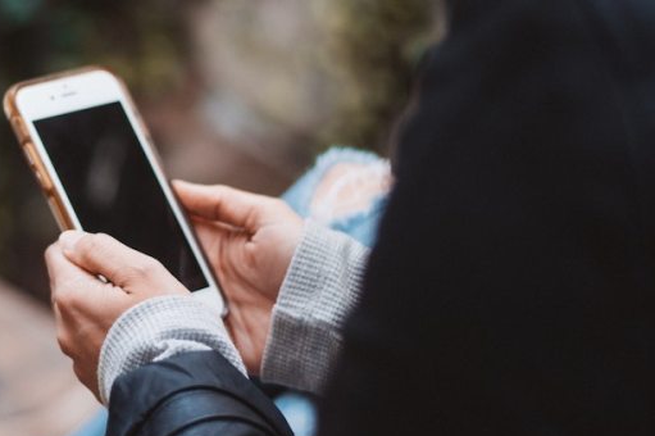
the white smartphone estimated length = 0.132 metres
